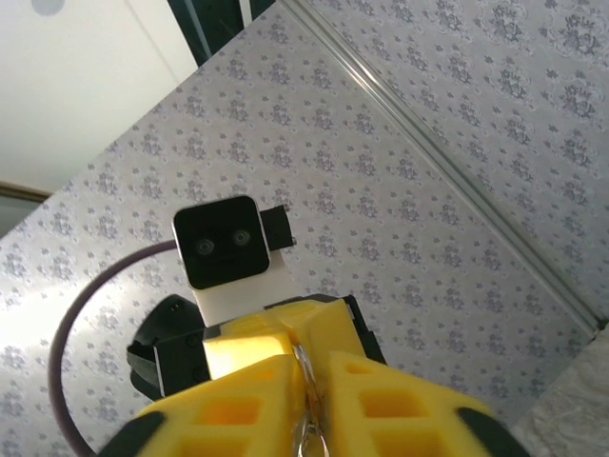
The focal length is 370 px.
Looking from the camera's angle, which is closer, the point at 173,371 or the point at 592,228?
the point at 173,371

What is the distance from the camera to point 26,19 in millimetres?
1611

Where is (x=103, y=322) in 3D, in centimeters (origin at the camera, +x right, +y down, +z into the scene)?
(-39.3, 18.1, 71.5)

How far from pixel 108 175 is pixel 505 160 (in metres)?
0.746

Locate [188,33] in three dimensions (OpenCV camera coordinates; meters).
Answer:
(-0.860, -1.436, 2.712)

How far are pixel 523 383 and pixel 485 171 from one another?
0.445 m

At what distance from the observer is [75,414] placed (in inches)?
27.55

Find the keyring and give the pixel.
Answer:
(306, 414)

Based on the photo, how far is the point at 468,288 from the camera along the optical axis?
76.6 cm

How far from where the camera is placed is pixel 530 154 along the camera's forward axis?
0.583m

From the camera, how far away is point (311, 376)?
9.6 centimetres

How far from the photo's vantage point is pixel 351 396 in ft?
0.225

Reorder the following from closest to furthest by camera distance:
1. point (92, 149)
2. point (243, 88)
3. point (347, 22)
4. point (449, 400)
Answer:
point (449, 400) < point (347, 22) < point (243, 88) < point (92, 149)

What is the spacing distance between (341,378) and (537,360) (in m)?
0.873

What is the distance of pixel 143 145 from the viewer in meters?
0.743

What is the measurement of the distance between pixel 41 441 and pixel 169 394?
766 mm

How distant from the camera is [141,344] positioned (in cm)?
23.4

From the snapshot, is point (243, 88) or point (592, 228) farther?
point (243, 88)
